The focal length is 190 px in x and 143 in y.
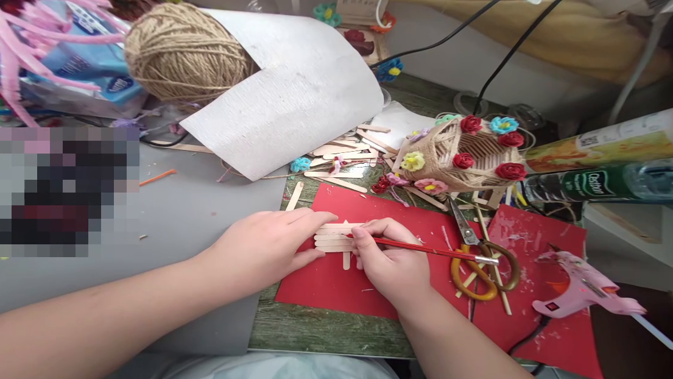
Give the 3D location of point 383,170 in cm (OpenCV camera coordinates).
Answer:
(7.3, -4.0, 31.9)

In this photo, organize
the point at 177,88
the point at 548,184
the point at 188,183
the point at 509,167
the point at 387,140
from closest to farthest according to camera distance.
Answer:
the point at 177,88 → the point at 188,183 → the point at 509,167 → the point at 387,140 → the point at 548,184

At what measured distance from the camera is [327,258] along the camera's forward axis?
0.265 meters

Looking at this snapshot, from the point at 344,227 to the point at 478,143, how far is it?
24.6 centimetres

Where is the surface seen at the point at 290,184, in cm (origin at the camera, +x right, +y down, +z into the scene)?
(-6.6, -0.9, 26.7)

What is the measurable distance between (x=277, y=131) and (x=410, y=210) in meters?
0.249

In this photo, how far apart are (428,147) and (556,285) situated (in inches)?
15.06

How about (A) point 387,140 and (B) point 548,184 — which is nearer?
(A) point 387,140

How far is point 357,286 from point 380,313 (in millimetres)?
58

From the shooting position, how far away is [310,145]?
0.823 feet

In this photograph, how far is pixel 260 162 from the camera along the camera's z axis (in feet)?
0.722

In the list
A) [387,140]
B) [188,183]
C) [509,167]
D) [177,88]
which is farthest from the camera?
[387,140]

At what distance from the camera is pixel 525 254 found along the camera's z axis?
1.244 ft

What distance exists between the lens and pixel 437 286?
1.050 feet

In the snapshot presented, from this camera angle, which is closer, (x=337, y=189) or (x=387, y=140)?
(x=337, y=189)

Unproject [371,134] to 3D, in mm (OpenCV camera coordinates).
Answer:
(55, -117, 321)

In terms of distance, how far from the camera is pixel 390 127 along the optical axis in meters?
0.334

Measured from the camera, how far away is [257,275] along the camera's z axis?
168mm

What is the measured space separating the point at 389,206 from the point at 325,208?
101 mm

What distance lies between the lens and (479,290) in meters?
0.331

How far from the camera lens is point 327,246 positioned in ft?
0.861

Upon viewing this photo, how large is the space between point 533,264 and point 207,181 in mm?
563

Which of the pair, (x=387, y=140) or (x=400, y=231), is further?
(x=387, y=140)
